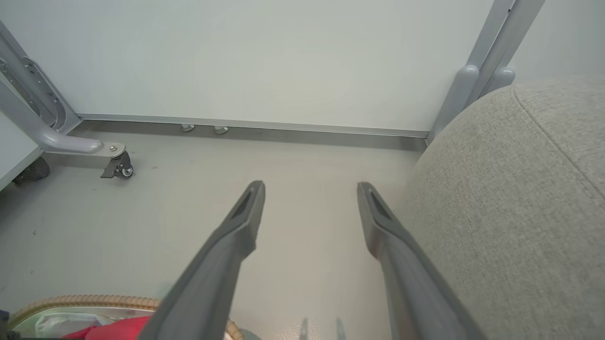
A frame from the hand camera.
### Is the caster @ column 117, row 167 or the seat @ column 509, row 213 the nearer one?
the seat

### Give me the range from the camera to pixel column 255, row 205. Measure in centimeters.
approximately 10.0 cm

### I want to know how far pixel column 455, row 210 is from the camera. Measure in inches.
approximately 7.5 in

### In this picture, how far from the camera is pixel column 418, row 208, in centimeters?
approximately 25.2 cm

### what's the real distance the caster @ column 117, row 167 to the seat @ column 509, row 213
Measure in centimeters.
approximately 63.9 cm

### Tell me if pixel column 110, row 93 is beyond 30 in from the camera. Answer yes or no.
no

